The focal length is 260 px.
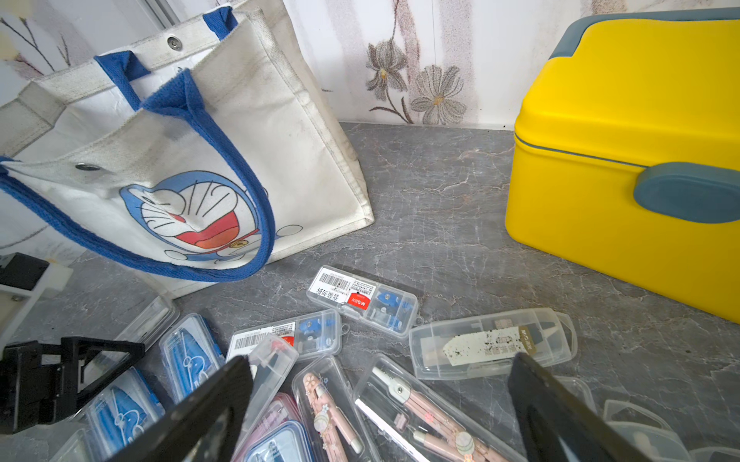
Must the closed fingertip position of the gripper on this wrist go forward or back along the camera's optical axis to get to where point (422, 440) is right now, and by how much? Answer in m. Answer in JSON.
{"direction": "forward", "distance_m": 0.110}

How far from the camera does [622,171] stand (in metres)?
0.167

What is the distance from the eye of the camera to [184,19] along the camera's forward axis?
58.2 cm

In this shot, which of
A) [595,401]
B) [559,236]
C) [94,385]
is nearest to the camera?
[595,401]

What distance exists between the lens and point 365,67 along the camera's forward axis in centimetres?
47.0

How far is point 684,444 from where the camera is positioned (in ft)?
0.569

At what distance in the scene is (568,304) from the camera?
9.45 inches

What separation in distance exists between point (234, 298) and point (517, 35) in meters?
0.493

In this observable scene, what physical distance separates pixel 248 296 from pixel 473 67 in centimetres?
44.2

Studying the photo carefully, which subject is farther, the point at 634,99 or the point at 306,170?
the point at 306,170

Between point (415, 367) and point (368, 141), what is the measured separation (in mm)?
369

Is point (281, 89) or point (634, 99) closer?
point (634, 99)

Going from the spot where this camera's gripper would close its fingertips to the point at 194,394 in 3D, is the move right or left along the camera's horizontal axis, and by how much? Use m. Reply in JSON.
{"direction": "left", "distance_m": 0.052}

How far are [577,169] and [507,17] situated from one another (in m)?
0.259

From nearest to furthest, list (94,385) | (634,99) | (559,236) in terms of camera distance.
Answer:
1. (634,99)
2. (559,236)
3. (94,385)

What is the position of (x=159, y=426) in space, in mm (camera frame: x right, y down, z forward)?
(-53, 47, 64)

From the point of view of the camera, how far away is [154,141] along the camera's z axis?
18.8cm

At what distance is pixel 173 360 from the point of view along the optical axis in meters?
0.297

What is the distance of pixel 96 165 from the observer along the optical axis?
179mm

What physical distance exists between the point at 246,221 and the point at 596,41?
13.52 inches

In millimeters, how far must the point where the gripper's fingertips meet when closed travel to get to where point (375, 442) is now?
172

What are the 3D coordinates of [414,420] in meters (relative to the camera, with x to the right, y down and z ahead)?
(0.033, 0.153, 0.218)

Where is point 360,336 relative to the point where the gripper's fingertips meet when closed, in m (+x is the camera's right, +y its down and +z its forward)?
(-0.016, 0.059, 0.179)

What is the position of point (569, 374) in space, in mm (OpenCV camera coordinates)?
(157, 113, 210)

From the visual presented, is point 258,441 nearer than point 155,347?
Yes

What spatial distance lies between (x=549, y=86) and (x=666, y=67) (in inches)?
2.81

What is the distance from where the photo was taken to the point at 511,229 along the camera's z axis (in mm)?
278
